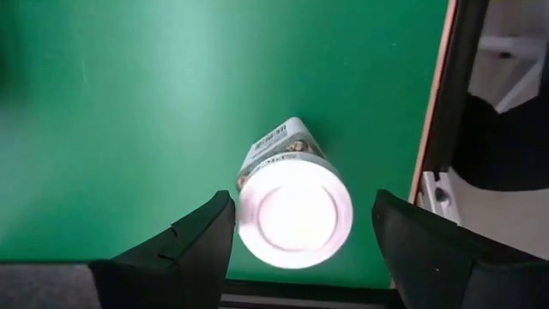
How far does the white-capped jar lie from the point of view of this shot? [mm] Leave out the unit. 101
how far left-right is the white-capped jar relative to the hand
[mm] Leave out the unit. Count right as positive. -3
